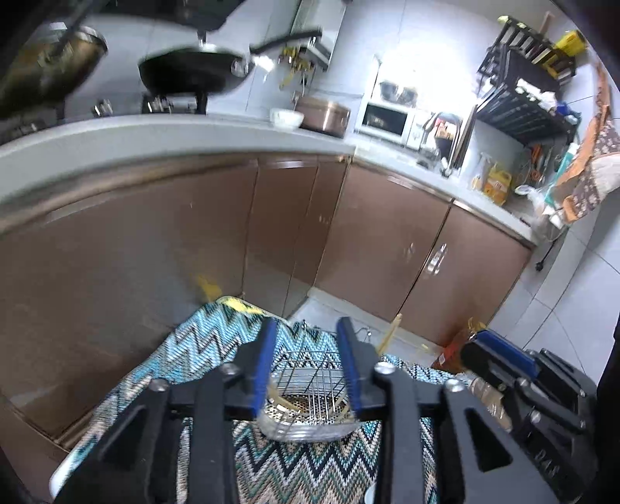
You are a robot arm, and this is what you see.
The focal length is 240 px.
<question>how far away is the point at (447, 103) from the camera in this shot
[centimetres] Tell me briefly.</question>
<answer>The camera sees the point at (447, 103) at a depth of 104.6 centimeters.</answer>
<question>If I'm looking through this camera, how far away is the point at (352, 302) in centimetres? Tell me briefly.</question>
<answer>The camera is separated from the point at (352, 302) by 117.3 centimeters.</answer>
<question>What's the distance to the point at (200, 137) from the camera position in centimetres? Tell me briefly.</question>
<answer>The point at (200, 137) lies at roughly 25.8 centimeters from the camera.</answer>
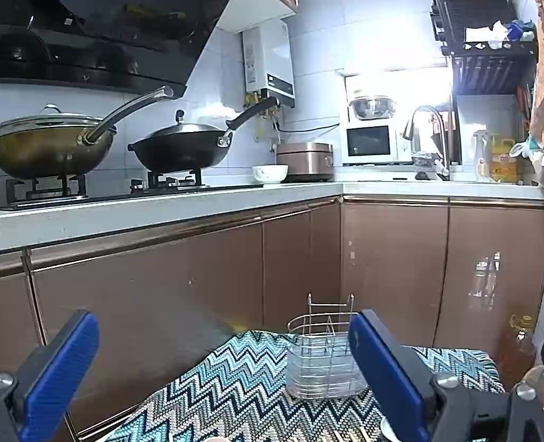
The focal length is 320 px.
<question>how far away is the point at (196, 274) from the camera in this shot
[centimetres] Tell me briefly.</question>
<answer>The camera sees the point at (196, 274) at a depth of 62.0 centimeters.</answer>
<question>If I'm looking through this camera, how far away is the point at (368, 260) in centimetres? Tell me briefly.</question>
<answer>The camera is separated from the point at (368, 260) by 130.1 centimeters.</answer>
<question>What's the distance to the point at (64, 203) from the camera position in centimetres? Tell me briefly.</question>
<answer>The point at (64, 203) lies at roughly 45.3 centimeters from the camera.</answer>
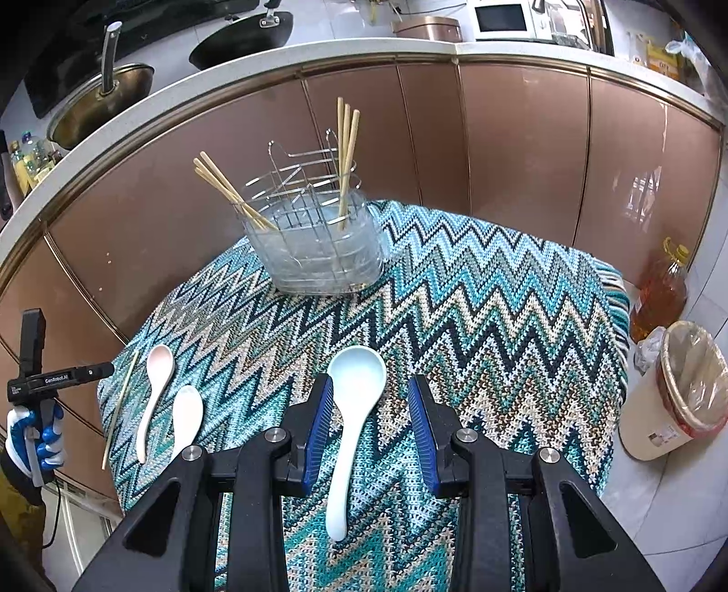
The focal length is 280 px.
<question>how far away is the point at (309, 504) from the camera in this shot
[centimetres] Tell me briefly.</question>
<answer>The camera sees the point at (309, 504) at a depth of 16.3 centimeters.</answer>
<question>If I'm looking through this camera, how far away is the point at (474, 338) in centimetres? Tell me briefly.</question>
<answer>The camera is separated from the point at (474, 338) by 23.5 centimeters.</answer>
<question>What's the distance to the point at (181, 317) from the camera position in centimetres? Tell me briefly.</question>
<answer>The point at (181, 317) lies at roughly 35.8 centimeters from the camera.</answer>
